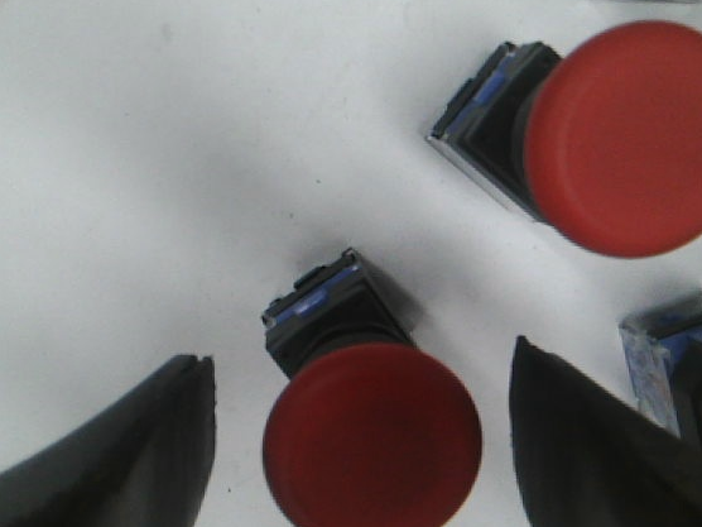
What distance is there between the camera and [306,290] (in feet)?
0.531

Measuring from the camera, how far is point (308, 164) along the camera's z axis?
17.0cm

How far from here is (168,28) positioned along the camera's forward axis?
0.159 meters

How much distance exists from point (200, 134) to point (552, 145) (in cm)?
9.9

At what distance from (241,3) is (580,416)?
0.128m

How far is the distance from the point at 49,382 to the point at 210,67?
0.320 ft

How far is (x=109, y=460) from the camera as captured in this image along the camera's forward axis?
0.080 m

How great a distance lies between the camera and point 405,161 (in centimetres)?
17.2

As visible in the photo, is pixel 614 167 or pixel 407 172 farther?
pixel 407 172

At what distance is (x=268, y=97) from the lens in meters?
0.165

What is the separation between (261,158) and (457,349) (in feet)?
0.263

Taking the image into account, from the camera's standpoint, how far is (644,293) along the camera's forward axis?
0.617ft

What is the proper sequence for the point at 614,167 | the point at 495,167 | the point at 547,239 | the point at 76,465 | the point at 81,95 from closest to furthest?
the point at 76,465 → the point at 614,167 → the point at 495,167 → the point at 81,95 → the point at 547,239

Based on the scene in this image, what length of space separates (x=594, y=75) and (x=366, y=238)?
8.8cm

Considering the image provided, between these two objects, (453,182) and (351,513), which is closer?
(351,513)

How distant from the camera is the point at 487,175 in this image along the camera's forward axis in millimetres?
146

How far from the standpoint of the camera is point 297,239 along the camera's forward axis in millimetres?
174

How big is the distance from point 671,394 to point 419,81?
0.110 metres

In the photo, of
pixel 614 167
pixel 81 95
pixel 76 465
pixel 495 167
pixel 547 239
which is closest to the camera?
pixel 76 465

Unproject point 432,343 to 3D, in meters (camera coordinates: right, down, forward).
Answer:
(0.024, 0.024, 0.185)

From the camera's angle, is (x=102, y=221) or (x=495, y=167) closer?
(x=495, y=167)

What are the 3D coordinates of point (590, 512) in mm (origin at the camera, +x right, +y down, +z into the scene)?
(34, 36, 90)

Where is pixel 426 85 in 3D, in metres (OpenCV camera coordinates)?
(0.021, -0.049, 0.168)
